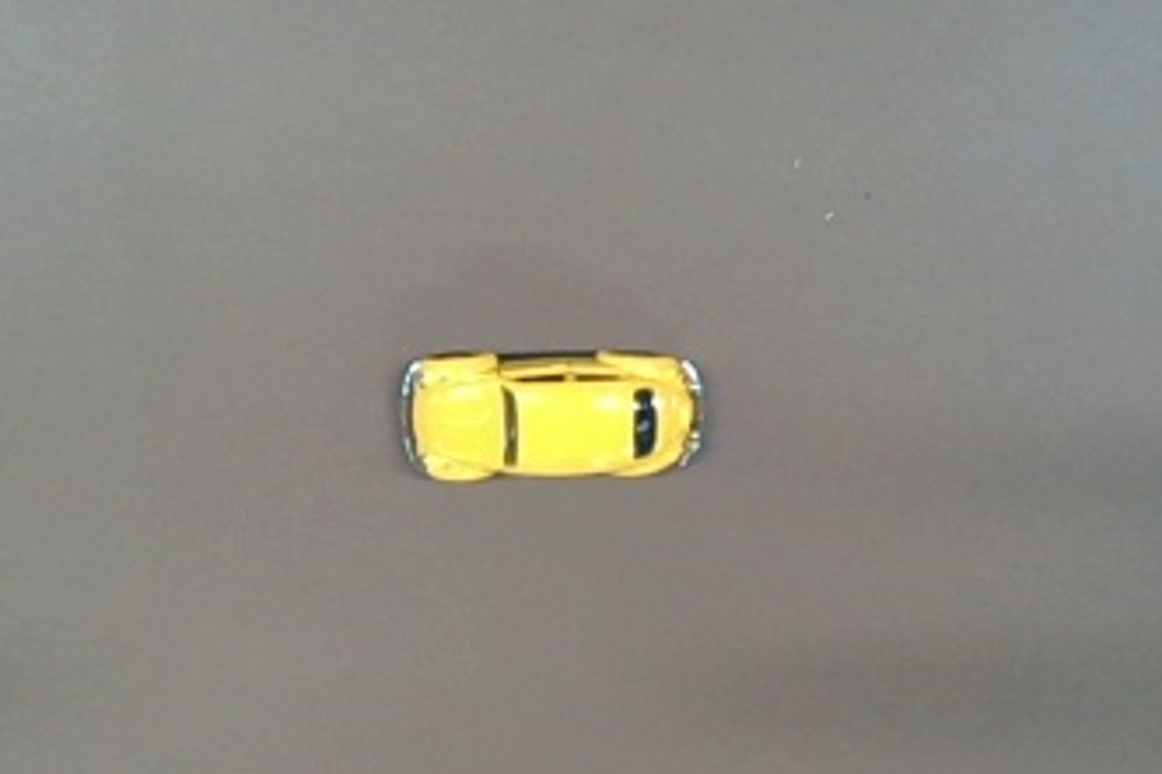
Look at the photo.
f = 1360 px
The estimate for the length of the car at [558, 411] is eleven centimetres.
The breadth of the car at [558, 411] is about five centimetres.
